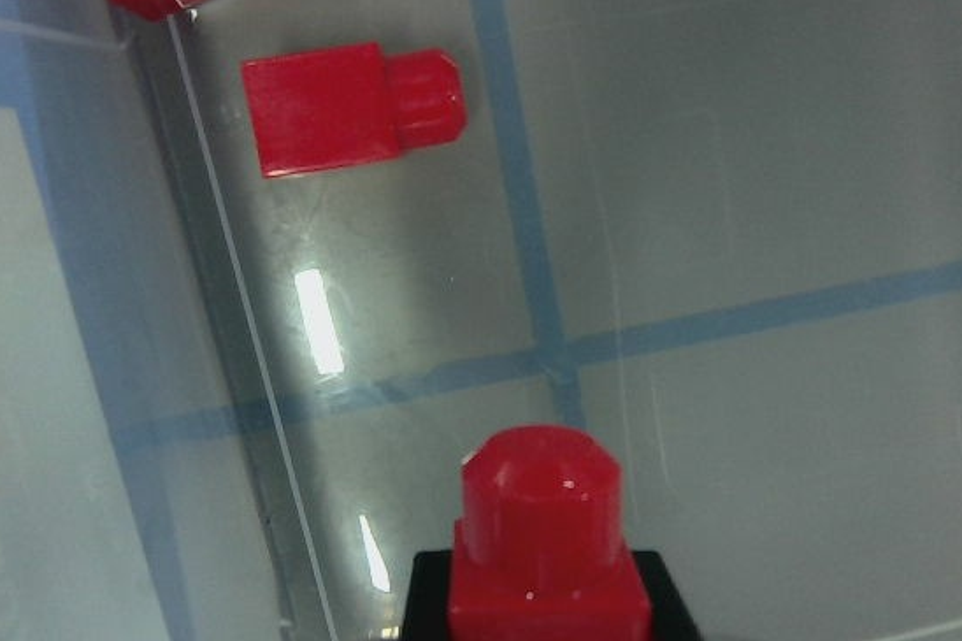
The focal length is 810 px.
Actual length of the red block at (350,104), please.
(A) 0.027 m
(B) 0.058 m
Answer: B
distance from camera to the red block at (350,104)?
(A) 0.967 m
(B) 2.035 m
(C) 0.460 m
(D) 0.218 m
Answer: D
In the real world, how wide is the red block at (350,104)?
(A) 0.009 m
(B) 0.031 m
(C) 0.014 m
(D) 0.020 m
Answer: B
